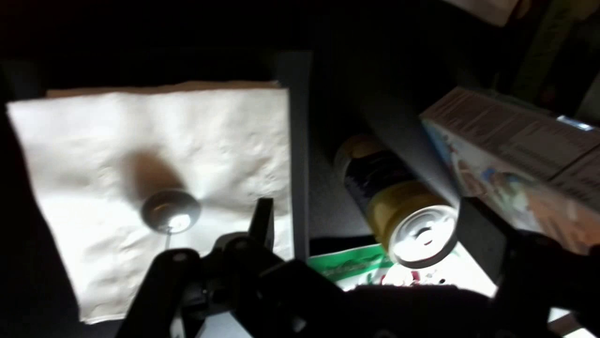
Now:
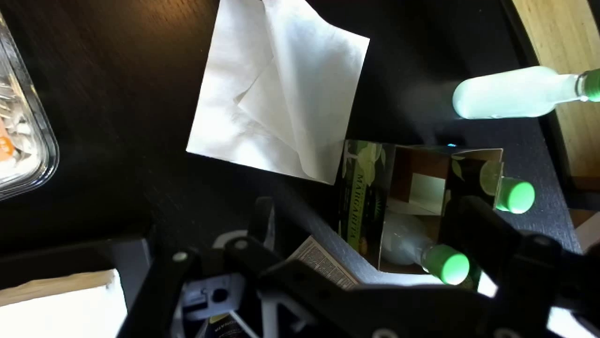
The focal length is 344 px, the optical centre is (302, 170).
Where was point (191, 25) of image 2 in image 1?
out of view
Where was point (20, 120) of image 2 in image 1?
out of view
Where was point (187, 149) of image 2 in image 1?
out of view
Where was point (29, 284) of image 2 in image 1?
[186, 84]
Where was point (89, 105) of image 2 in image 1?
out of view
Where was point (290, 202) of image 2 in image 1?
[445, 42]
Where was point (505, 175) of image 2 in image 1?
out of view
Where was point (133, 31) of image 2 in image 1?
out of view
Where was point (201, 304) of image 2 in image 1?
on the gripper
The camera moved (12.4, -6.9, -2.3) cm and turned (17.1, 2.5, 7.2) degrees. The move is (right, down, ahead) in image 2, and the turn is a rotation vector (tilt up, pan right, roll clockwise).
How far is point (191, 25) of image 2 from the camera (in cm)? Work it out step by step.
In image 1: out of view, so can't triangulate
Estimated depth ≈ 33.3 cm
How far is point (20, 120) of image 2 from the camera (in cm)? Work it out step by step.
In image 1: out of view, so can't triangulate
Estimated depth ≈ 25.4 cm
